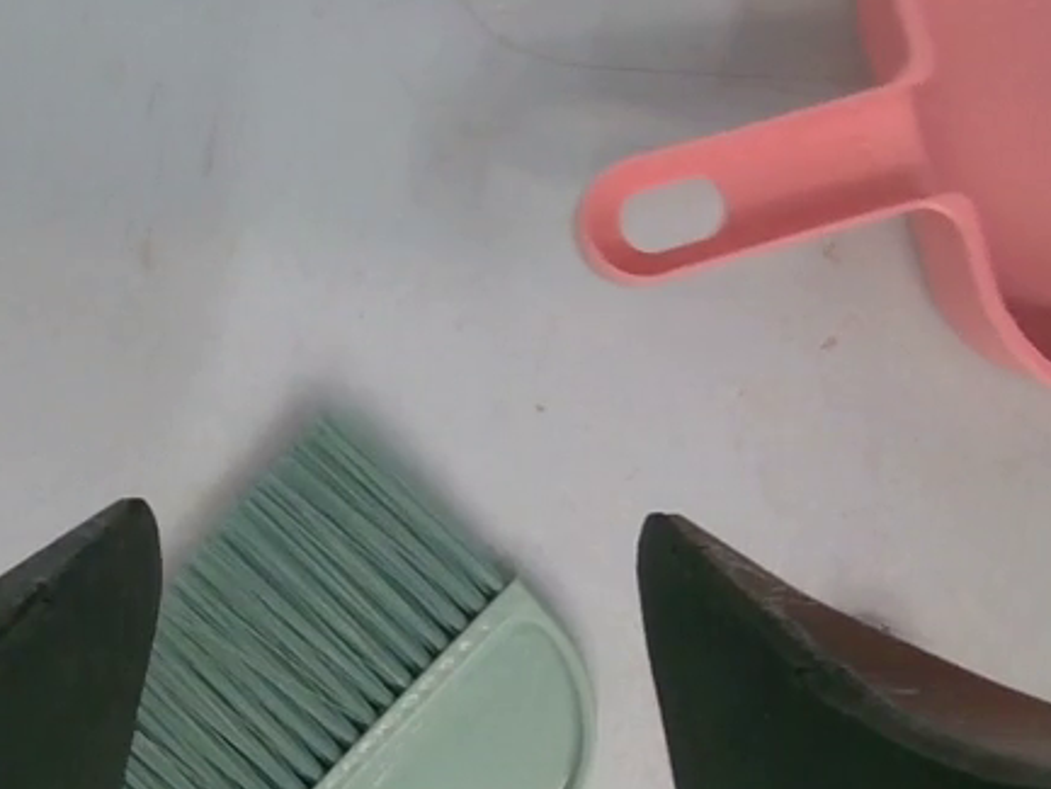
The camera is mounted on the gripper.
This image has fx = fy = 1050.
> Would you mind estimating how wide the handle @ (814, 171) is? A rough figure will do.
Approximately 25 millimeters
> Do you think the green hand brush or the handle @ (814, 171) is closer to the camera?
The handle
